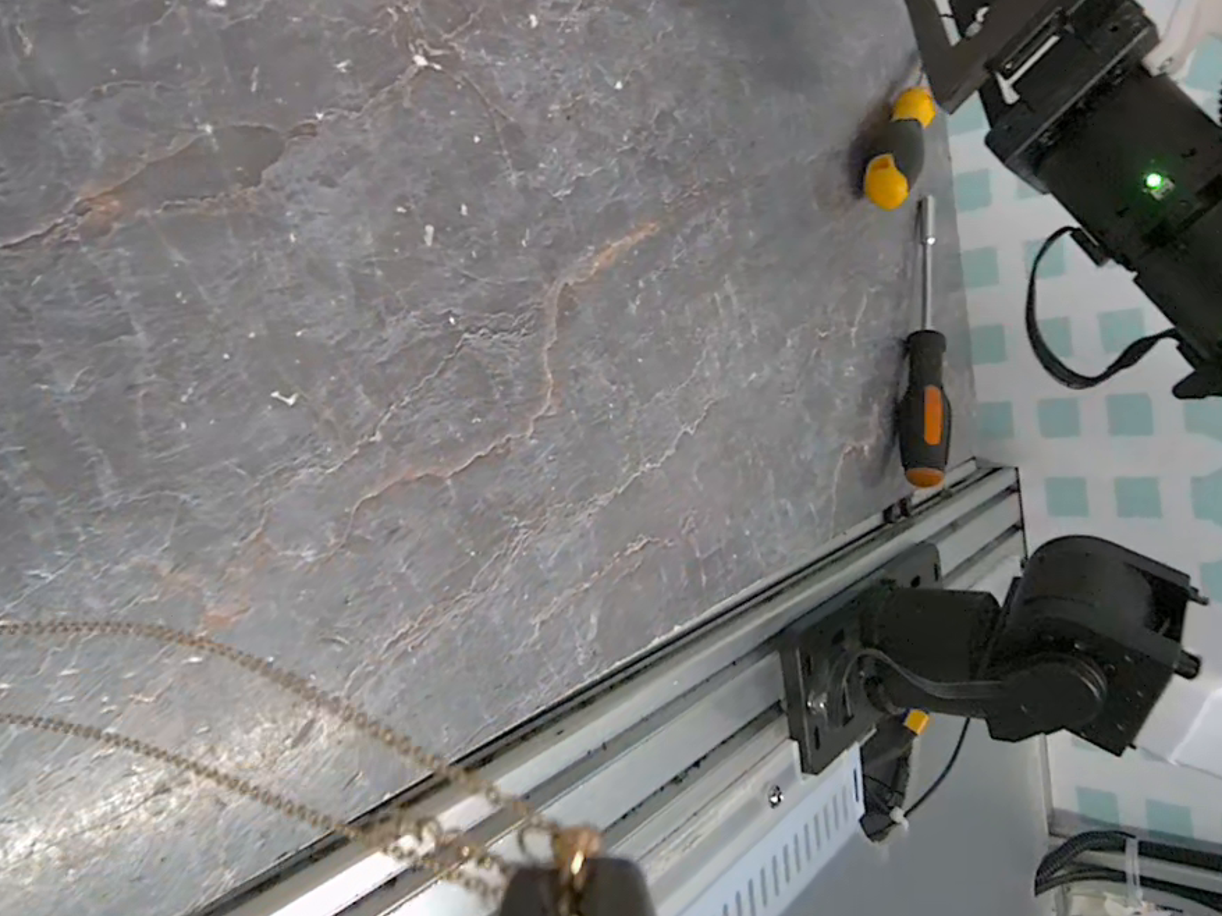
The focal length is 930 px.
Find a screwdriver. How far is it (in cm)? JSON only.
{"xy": [922, 408], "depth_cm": 57.6}
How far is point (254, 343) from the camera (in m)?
0.258
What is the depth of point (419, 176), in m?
0.308
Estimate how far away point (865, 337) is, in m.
0.566
